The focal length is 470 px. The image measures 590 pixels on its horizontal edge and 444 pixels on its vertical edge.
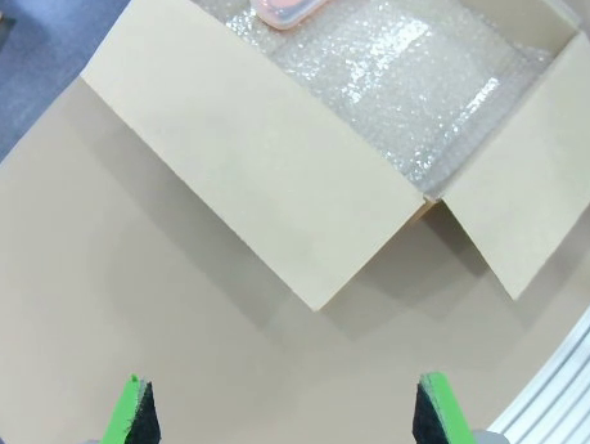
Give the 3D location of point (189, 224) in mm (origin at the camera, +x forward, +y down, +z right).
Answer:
(461, 2, -106)

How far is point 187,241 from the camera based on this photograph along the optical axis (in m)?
0.458

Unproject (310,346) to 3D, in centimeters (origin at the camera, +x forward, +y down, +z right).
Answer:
(43.4, 11.9, 1.5)

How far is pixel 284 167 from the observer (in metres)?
0.378

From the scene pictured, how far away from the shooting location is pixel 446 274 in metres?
0.440

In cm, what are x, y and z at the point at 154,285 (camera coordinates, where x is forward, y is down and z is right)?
(45.1, 6.2, -14.1)

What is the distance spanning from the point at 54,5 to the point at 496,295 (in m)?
1.912

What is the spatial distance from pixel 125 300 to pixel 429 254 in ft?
1.016

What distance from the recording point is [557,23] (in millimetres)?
396

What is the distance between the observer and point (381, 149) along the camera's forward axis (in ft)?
1.503

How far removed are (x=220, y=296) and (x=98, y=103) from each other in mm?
264

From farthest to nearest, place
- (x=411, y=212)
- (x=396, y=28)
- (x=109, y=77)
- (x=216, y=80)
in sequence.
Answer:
(x=396, y=28) > (x=109, y=77) > (x=216, y=80) > (x=411, y=212)

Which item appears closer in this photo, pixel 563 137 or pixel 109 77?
pixel 563 137

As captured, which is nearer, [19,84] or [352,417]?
[352,417]

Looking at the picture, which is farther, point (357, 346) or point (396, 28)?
point (396, 28)

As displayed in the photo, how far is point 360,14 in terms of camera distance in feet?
1.604

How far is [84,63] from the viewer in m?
1.518

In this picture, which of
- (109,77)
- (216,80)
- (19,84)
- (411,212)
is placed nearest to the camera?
(411,212)

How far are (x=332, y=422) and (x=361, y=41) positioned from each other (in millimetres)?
396

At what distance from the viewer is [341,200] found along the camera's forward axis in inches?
14.43

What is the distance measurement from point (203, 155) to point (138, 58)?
0.124m

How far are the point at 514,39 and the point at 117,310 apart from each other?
528 mm

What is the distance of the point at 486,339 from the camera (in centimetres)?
42.7
